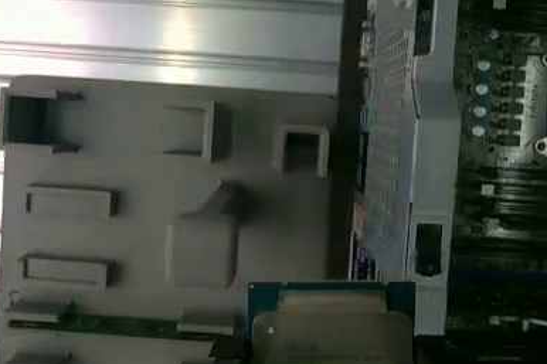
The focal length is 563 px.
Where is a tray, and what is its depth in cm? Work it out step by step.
Pixel: (130, 221)
Opposite edges: (0, 231), (325, 245)
Size in the image = √((325 − 0)² + (245 − 231)²) = 325 px
Physical size ≈ 21.5 cm
Depth = focal length × physical size ÷ size in the image = 563 × 21.5 ÷ 325 = 37.2 cm
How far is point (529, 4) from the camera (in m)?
0.356
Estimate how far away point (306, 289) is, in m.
0.148
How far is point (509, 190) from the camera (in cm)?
36.2
